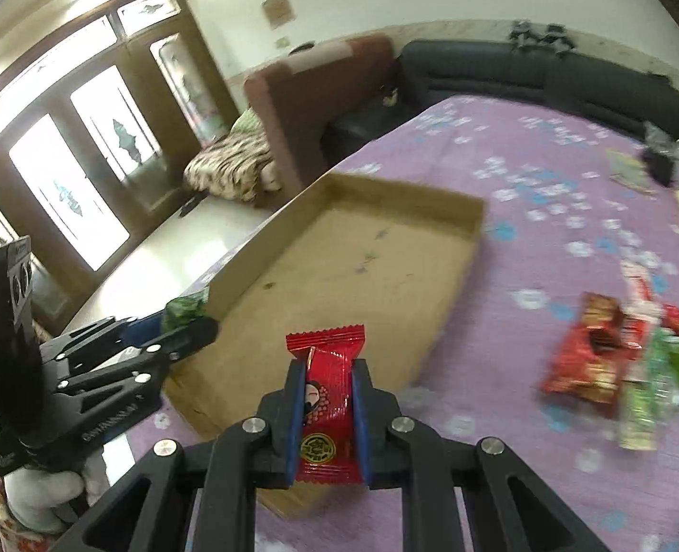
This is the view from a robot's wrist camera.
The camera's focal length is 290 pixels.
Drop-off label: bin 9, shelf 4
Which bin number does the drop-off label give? Bin 9
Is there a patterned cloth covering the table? Yes, there is.
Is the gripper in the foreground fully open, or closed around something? Closed around something
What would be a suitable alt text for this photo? A black gripper holds a red packet near an open cardboard box on a purple floral tablecloth.
The red snack packet @ column 328, row 412 is how far from the camera (m)? Use a full sentence. The distance between the lens and the red snack packet @ column 328, row 412 is 0.096 m.
